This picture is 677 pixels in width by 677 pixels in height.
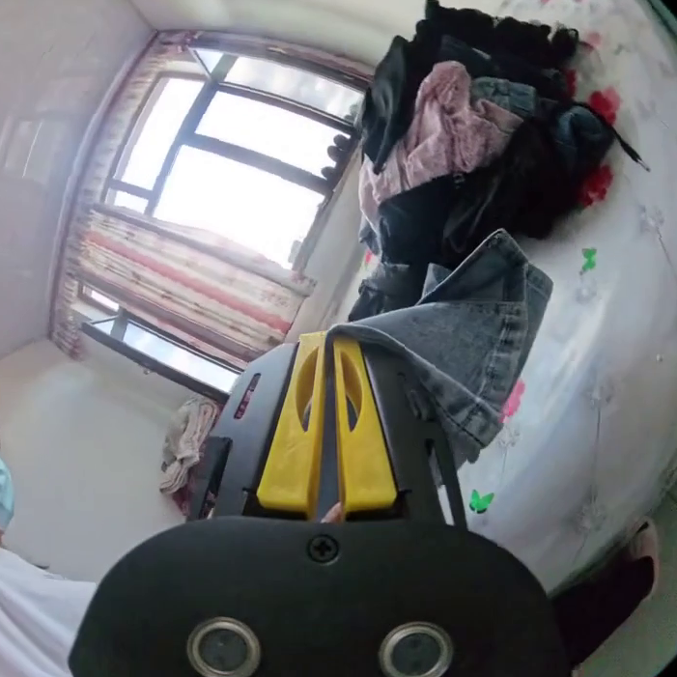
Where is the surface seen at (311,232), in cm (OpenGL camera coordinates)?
(-19.1, 78.9, -191.5)

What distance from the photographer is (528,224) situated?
33.6 cm

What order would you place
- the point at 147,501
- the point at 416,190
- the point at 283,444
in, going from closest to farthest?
the point at 283,444 → the point at 416,190 → the point at 147,501

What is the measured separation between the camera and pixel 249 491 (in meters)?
0.059

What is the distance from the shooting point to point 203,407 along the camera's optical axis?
1.711 m

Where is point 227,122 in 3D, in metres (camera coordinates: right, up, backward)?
(-0.894, 1.844, -1.736)

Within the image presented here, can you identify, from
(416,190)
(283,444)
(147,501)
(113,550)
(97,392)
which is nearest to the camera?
(283,444)

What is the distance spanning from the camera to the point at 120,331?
197.3 centimetres

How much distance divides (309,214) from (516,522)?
2210mm

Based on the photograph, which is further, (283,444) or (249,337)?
(249,337)

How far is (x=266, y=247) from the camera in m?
2.040

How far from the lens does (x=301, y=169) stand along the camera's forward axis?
1.929 meters

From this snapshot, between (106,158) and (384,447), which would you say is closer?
(384,447)

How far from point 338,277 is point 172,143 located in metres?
1.903

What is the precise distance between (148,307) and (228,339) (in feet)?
2.446

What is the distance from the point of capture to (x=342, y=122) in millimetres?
1831

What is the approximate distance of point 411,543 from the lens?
1.76 inches

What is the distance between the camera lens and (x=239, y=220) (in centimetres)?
196.8

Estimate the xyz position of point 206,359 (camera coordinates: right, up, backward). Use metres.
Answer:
(-1.178, -0.188, -2.225)

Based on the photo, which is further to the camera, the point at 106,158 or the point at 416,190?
the point at 106,158

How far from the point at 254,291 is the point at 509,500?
1.957 meters

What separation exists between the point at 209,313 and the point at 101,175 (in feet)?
5.470

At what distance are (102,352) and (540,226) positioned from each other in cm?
293.2
